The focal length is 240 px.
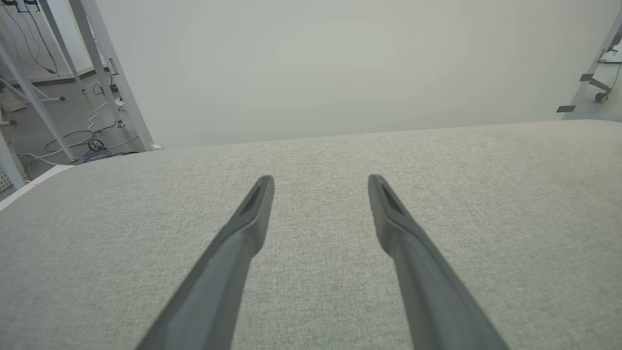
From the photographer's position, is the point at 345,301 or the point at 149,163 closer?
the point at 345,301

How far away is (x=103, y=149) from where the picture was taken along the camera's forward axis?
1.11 metres

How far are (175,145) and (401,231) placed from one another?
2.204 feet

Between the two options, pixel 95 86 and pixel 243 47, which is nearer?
pixel 243 47

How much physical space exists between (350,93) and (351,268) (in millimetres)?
476

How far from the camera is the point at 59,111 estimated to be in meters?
1.59

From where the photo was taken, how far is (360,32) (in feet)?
1.64

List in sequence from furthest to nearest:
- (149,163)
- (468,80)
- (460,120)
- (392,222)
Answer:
(460,120) > (468,80) > (149,163) > (392,222)

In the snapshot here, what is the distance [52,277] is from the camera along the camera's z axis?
17.8cm

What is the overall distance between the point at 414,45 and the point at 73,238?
2.126 ft

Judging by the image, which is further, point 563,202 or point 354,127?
point 354,127

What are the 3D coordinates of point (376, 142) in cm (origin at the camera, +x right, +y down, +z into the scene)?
(9.6, -3.5, 34.7)

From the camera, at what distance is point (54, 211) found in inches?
9.71

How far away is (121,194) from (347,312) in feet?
0.89

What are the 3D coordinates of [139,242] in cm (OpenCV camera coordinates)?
(-15.1, 6.7, 20.3)

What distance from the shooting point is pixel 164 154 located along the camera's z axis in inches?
13.80

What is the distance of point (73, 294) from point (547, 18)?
3.000 feet

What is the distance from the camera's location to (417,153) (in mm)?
309

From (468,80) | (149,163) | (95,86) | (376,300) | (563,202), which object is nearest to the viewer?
(376,300)

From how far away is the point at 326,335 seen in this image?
142 mm

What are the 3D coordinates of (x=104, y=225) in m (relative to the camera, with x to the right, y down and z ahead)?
(-0.202, 0.058, 0.222)

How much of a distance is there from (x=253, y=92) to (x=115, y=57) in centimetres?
29.6

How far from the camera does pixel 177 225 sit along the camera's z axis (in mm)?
217
